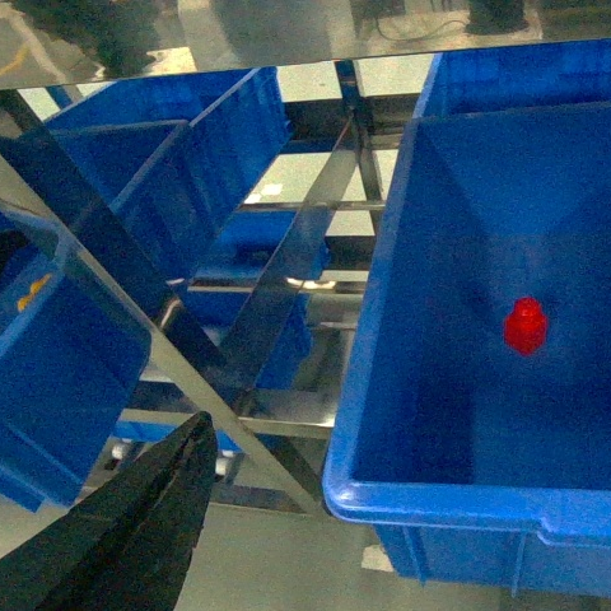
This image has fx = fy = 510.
**Question:** How far left or right of the fingertips is the small red block in centimeters?
**Answer:** Right 13.0 cm.

**Question:** how far ahead along the gripper direction is the small red block
In centimeters, please.
**Answer:** 36.6 cm.

